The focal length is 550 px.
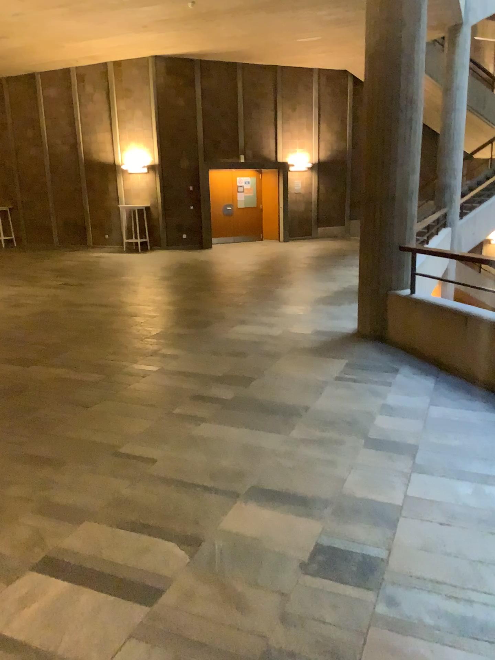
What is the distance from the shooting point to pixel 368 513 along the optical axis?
8.45 ft

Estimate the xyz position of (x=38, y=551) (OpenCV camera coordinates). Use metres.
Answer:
(-0.89, 0.98, 2.35)

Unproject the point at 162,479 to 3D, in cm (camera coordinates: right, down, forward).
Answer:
(-45, 84, 293)

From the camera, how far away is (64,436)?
3.47 m

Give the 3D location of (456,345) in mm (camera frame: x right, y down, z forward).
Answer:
(1691, 183, 4410)

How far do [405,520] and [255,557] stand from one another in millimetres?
726

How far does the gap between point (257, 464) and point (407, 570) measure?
1074mm

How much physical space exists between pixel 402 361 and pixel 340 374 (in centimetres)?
68

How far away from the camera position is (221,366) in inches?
187

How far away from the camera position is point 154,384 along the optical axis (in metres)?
4.38

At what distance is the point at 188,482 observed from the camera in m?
2.90

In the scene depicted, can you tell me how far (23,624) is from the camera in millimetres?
1949

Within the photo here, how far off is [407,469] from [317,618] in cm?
121

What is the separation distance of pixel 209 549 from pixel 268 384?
6.72 ft

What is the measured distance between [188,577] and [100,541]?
48 centimetres

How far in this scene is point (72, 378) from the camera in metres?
4.53

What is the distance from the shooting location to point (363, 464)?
9.95 ft

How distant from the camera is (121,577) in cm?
218
